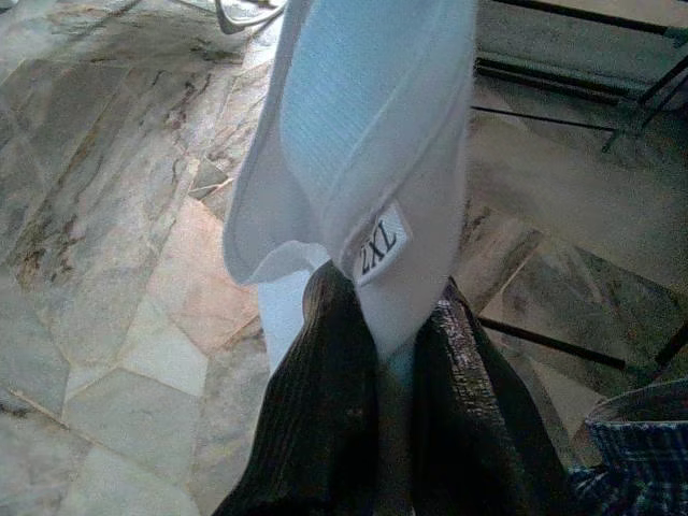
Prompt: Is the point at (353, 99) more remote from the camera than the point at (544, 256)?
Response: No

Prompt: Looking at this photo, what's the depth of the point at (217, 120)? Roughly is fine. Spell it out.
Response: Forty-one inches

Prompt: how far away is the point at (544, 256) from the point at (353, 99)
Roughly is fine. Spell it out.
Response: Thirty-five inches

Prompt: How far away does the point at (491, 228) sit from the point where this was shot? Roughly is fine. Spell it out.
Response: Thirty-five inches

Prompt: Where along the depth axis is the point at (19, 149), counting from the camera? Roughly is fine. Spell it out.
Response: Thirty-eight inches

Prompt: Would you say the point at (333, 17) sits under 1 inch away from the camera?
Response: No

